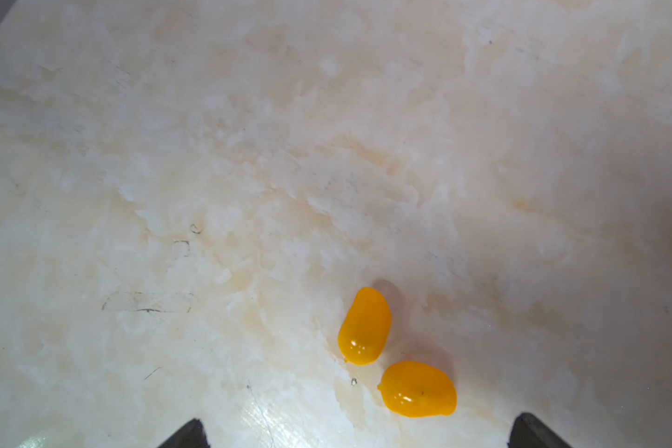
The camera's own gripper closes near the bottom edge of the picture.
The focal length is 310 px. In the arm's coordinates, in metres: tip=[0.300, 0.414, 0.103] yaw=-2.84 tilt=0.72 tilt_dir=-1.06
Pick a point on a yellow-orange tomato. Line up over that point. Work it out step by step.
Yellow-orange tomato: pixel (416, 387)
Where the gripper would land: (387, 399)
Error right in the picture: about 0.015 m
Error up in the picture: about 0.006 m
Picture right, in the arm's axes = (cos(yaw), sin(yaw)) = (cos(-2.84), sin(-2.84)) = (-0.955, -0.297)
Picture up, in the arm's axes = (-sin(yaw), cos(yaw)) = (0.297, -0.955)
Move = error right * picture right + error up * picture up = 0.015 * (-0.955, -0.297) + 0.006 * (0.297, -0.955) = (-0.013, -0.010) m
Goal = tip + move = (0.300, 0.414) + (-0.013, -0.010) = (0.287, 0.404) m
Distance to move = sqrt((-0.013)^2 + (-0.010)^2) = 0.016 m
Lined up before the move (within 0.02 m)? 0.016 < 0.02, so yes
